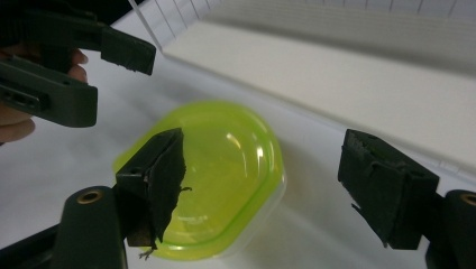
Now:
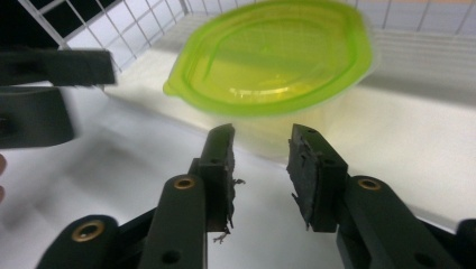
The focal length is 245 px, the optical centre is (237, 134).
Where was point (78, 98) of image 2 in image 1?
hidden
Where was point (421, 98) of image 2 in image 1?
[404, 63]
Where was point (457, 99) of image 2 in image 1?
[431, 65]
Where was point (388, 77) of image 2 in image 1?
[383, 48]
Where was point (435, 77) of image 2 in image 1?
[419, 49]
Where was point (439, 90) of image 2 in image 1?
[420, 58]
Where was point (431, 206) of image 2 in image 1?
[389, 132]
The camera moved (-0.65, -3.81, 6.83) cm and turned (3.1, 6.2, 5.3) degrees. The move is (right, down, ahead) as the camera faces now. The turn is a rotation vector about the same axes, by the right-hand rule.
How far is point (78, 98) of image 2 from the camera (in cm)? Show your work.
Match in image 1: hidden, so can't triangulate
Depth by eye ≈ 28.8 cm
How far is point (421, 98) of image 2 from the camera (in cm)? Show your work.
Match in image 1: (404, 63)
Lens distortion: small
Corrected for the turn = (404, 63) rotated by (-3.1, -6.2, -5.3) degrees = (360, 68)
Shift in x = 360 - 421 = -61 px
Pixels from centre = 360 - 237 = 123 px
Depth = (focal length * move right - pixels from centre * move ahead) / shift = (245 * (-0.65) - 123 * 6.83) / (-61) = (-159.25 - 840.09) / (-61) = -999.34 / (-61) = 16.4 cm
